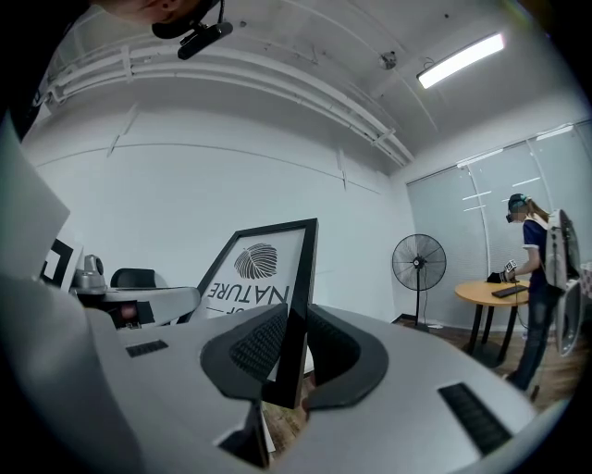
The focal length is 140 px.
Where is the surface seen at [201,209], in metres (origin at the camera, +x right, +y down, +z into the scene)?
(-0.691, -0.190, 0.890)

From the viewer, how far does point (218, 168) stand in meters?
0.98

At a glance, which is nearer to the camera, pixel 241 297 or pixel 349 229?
pixel 241 297

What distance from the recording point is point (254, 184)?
1.10m

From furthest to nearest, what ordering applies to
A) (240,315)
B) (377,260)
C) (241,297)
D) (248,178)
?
(377,260)
(248,178)
(241,297)
(240,315)

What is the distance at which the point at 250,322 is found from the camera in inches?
2.90

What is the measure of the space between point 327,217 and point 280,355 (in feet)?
4.57

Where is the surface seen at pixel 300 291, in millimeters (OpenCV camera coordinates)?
(3, 51, 124)

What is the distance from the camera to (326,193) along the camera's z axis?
1455mm

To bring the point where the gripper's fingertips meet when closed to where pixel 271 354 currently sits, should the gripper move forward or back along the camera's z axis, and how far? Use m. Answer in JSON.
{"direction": "back", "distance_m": 0.028}

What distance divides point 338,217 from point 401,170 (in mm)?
1867

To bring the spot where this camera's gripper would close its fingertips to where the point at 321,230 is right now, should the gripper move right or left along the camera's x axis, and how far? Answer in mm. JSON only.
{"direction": "right", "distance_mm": 249}

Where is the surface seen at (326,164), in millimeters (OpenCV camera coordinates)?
(349, -849, 1534)

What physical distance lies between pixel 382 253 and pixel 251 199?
1821 mm

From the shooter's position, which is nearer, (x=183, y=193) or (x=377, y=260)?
(x=183, y=193)

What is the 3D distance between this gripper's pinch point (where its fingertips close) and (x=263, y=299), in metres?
0.04

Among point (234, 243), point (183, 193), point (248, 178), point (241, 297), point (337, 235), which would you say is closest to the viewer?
point (241, 297)

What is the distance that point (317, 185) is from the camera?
4.635 ft

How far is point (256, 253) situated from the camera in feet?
0.55

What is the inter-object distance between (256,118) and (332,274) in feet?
5.96

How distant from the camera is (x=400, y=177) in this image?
2107mm

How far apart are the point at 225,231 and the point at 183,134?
97.3 cm

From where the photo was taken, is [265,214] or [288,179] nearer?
[265,214]

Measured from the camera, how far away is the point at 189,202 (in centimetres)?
85.4

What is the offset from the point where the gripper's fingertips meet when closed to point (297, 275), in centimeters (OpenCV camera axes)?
(0.8, -1.4, 2.8)

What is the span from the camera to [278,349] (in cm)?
8.7

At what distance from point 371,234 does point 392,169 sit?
1.57 metres
